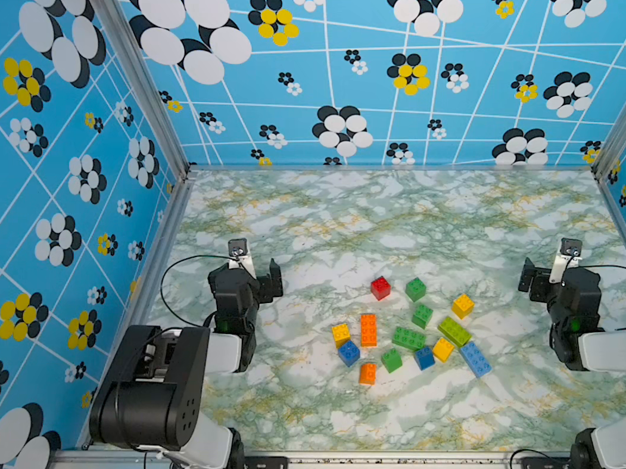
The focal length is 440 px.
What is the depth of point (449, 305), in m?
0.956
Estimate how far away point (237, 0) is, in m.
0.913
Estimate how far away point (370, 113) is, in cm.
114.4
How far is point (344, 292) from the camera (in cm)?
98.5
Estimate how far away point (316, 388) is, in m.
0.856
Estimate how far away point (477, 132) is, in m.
1.183
